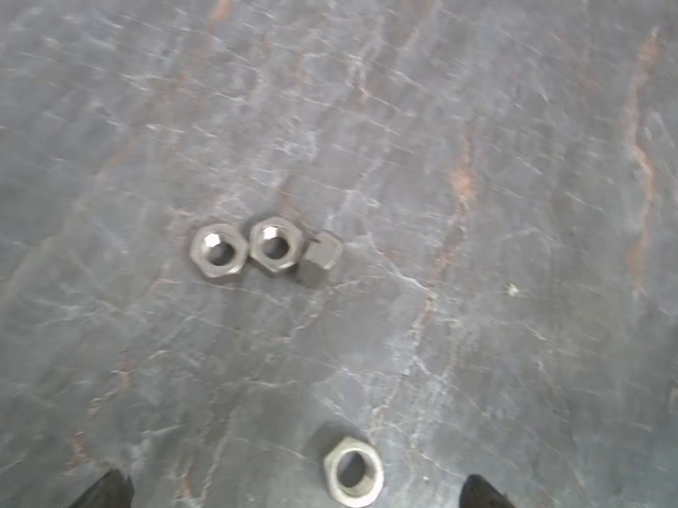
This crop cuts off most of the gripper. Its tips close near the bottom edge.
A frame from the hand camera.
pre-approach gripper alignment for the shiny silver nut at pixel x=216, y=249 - left: 3.5 centimeters and up: 2.6 centimeters
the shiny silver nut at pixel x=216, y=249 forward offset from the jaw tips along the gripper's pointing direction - 9.5 centimeters
